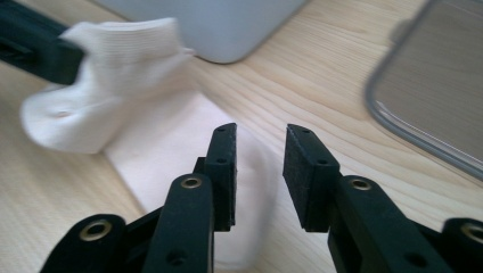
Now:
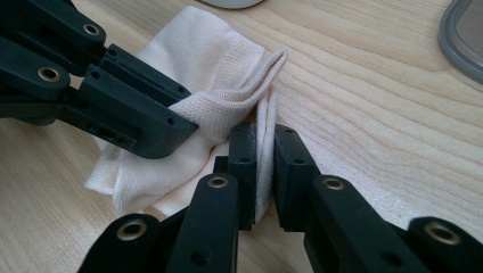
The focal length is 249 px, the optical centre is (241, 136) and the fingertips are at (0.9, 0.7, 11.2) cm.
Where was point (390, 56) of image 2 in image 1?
[331, 107]
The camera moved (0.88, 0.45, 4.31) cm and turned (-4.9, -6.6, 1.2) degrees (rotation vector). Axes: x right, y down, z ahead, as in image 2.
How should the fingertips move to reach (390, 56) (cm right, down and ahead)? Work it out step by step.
In image 1: (331, 107)
Lens distortion: small
With the camera's turn undone = (331, 107) rotated by (4.9, 6.6, -1.2) degrees = (366, 81)
Disparity in y = 81 − 56 = 25 px
Pixels from centre = 81 − 136 = -55 px
Depth = (focal length × move down − pixels from centre × move ahead) / disparity = (249 × 0.45 − (-55) × 4.31) / 25 = (112.05 − (-237.05)) / 25 = 349.1 / 25 = 14.0 cm
Right of the camera ≈ 8.5 cm
Down from the camera ≈ -4.6 cm
From the fingertips = (right, down, depth) − fingertips = (8.5, -4.6, 14.0) − (0.9, 0.7, 11.2) = (7.6, -5.3, 2.8) cm
Would the fingertips close on that exact spot? no
